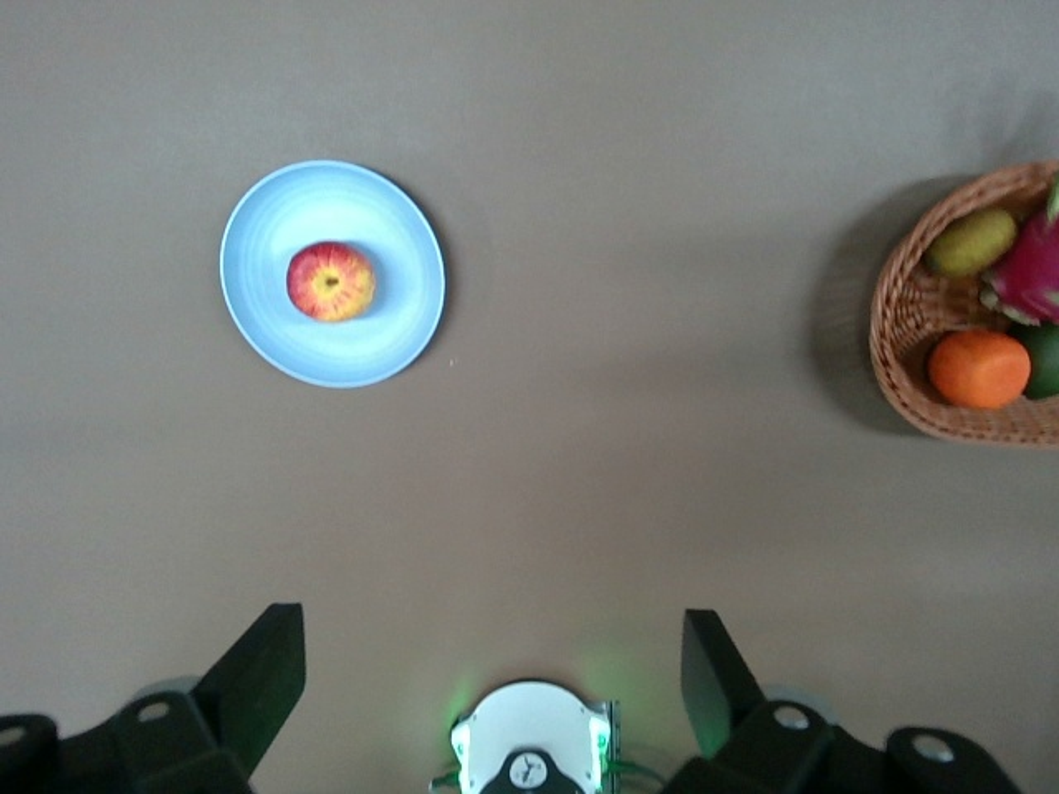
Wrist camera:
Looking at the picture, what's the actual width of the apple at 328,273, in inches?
Edge to edge, the apple at 328,273 spans 2.8 in.

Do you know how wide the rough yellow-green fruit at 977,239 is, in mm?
The rough yellow-green fruit at 977,239 has a width of 47 mm.

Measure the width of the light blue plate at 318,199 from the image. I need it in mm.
Width-wise, the light blue plate at 318,199 comes in at 196 mm.

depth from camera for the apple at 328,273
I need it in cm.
From where the picture was taken, the apple at 328,273 is about 52.6 cm away.

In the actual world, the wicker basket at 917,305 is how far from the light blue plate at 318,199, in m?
The actual distance between the wicker basket at 917,305 and the light blue plate at 318,199 is close to 0.555 m.

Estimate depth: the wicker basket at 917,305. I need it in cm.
The wicker basket at 917,305 is at a depth of 59.2 cm.

